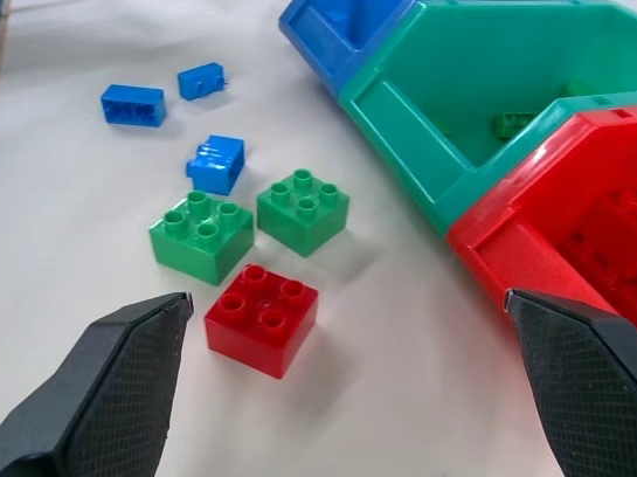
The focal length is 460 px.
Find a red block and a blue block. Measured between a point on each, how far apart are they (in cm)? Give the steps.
Red block: pixel (260, 322), depth ≈ 15.9 cm
Blue block: pixel (127, 104), depth ≈ 27.2 cm
Difference across the image ≈ 15.2 cm
Depth difference = 27.2 - 15.9 = 11.3 cm
Straight-line distance = sqrt(difference across the image^2 + depth difference^2) = sqrt(15.2^2 + 11.3^2) = 18.9 cm
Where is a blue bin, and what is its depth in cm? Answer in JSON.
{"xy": [334, 34], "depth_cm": 28.3}
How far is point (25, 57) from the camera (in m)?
0.330
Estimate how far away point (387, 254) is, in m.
0.223
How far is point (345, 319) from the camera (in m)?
0.194
